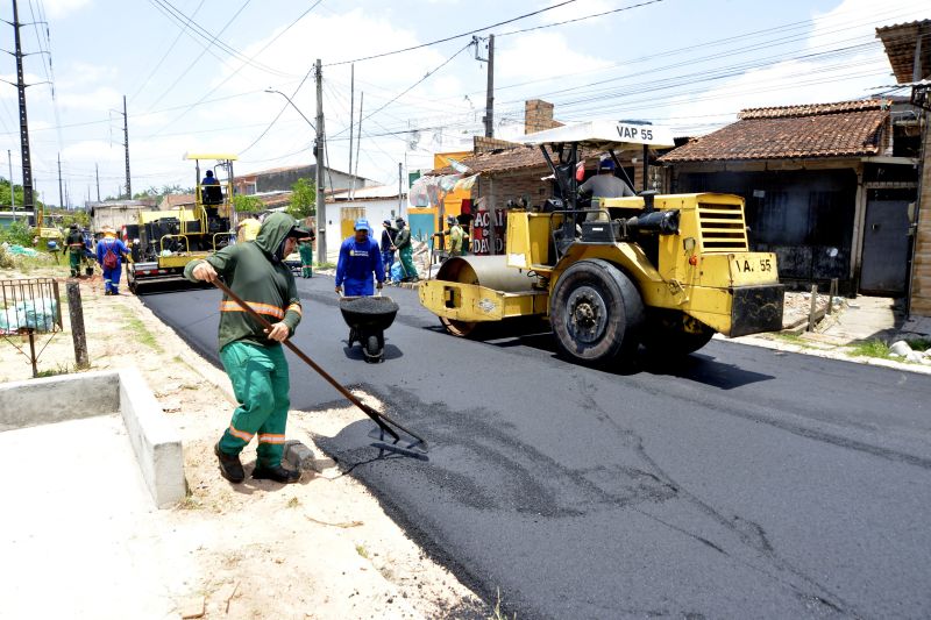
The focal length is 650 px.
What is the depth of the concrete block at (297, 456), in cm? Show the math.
Edge pixels: (284, 455), (314, 455)
Actual size ≈ 19.6 cm
Size in pixels = 314 - 284 = 30 px
Depth = focal length × actual size / size in pixels = 650 × 19.6 / 30 = 424.7 cm
